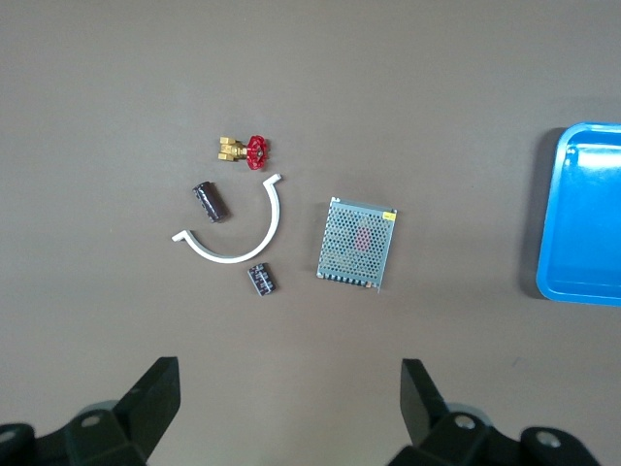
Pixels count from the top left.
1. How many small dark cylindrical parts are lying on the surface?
There are two small dark cylindrical parts.
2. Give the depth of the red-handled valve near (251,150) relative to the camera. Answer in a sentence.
I'd say 0.551 m.
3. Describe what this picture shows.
A gripper's dark fingers reach over a plain grey surface holding a brass valve with a red handle, two small dark cylinders, a white curved handle-like piece, a perforated metal box and part of a blue tray.
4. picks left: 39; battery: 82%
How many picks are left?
There are 39 picks left.
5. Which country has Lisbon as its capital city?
Portugal
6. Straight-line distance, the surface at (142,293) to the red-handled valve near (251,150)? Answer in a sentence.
They're about 0.312 m apart.
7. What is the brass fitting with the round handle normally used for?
Controlling fluid flow
